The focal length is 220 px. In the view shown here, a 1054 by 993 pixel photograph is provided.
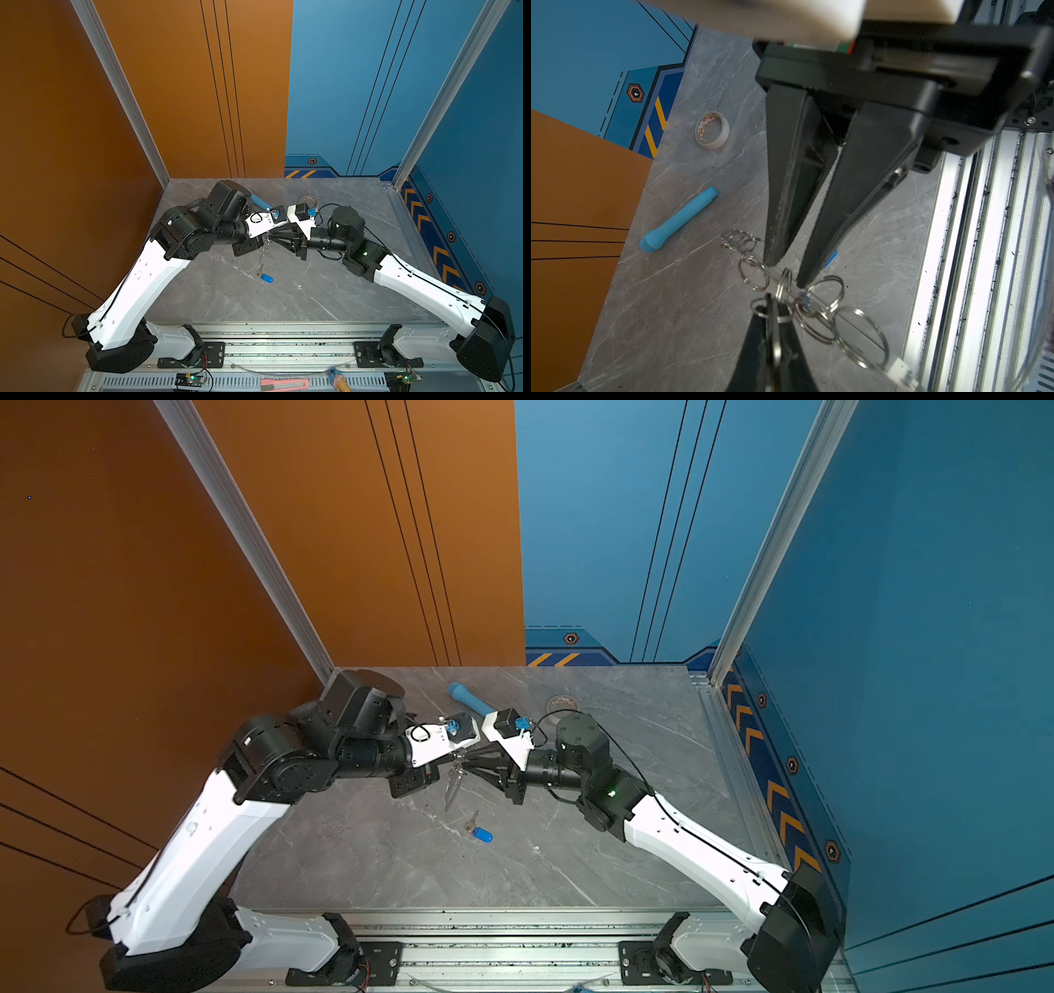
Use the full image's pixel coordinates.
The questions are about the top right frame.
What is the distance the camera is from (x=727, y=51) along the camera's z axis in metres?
0.615

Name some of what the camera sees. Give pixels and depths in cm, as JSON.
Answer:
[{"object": "tape roll", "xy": [713, 131], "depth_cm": 57.1}, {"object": "long blue tube", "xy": [679, 221], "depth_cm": 51.7}]

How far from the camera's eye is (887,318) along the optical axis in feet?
1.287

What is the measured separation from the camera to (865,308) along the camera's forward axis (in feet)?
1.324

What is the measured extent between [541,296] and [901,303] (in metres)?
0.743

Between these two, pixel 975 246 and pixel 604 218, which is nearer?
pixel 975 246

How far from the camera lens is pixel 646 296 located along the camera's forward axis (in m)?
0.536

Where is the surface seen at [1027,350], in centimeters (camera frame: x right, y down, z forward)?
(32.4, 20.0, 34.4)

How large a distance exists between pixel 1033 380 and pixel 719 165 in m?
0.633

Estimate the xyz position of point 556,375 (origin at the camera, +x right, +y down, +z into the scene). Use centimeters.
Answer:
(-59.1, 42.2, 50.0)

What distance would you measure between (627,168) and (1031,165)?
83.8 cm

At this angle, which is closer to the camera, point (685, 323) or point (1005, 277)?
point (1005, 277)

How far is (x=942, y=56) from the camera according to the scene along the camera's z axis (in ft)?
0.243

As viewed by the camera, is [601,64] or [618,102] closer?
[601,64]

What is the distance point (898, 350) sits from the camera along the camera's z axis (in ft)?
1.247

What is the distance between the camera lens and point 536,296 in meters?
0.431

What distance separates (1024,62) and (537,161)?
0.659 meters

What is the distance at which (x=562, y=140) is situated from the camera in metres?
0.419
